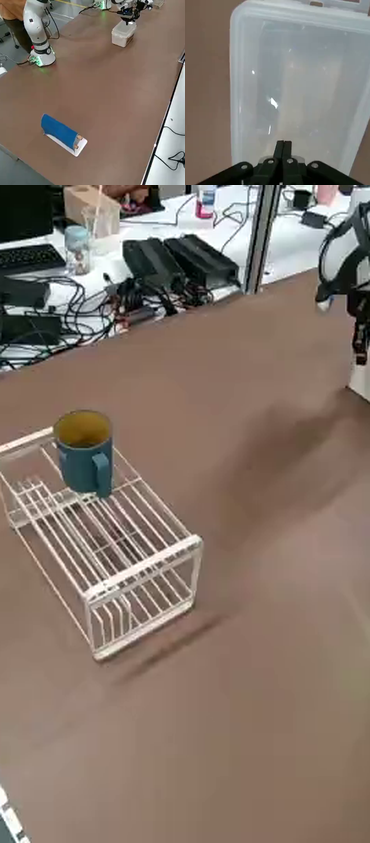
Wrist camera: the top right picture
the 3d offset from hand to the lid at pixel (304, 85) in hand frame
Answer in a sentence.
Expressed in the hand's own frame, the displacement to the lid at pixel (304, 85) is 0.028 m to the right, 0.056 m up and 0.114 m forward.

